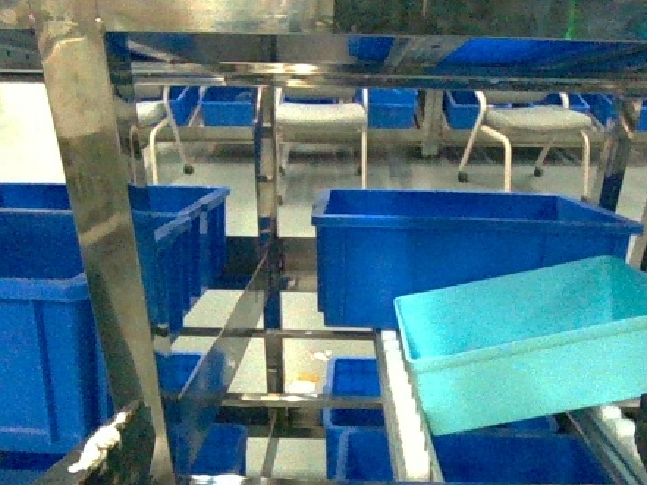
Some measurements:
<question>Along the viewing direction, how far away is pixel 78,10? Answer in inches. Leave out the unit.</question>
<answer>12.6</answer>
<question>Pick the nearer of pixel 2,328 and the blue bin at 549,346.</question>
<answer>pixel 2,328</answer>
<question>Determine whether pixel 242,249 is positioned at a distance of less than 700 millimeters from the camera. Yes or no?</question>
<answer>no</answer>
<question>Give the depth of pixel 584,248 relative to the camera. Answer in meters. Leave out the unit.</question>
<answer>0.865</answer>
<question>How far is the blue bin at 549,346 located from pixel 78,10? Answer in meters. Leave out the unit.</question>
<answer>0.530</answer>
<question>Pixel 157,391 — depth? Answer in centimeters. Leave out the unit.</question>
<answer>43.1</answer>
